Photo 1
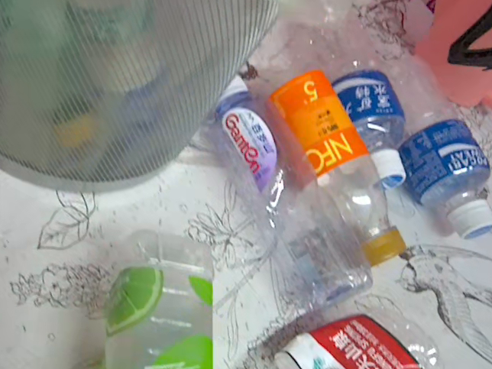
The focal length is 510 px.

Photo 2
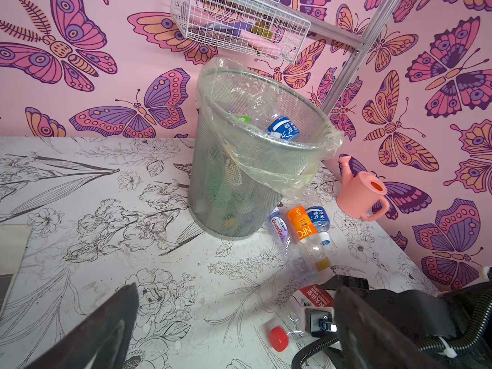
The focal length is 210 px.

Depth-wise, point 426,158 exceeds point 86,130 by ten centimetres.
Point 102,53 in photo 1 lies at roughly twenty-five centimetres from the camera.
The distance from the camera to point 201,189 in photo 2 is forty-two centimetres.
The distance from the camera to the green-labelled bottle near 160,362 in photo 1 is twenty-six centimetres.
